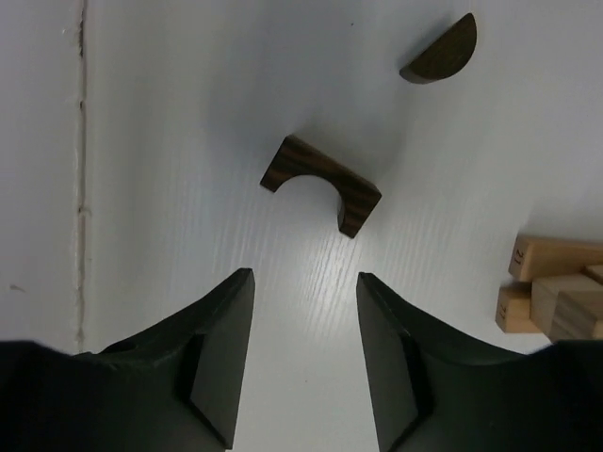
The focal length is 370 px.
Operator: Which arrow key, left or right, moves a cursor on this image from the dark brown arch-shaped wood block seen at (296, 159) toward the dark brown half-round wood block seen at (448, 54)?
Options: left | right
Robot: right
Operator: In a left-right mirrored copy of the photo, which side of the dark brown half-round wood block seen at (448, 54) is the dark brown arch-shaped wood block seen at (296, 159) on, right or left?
Options: left | right
Robot: right
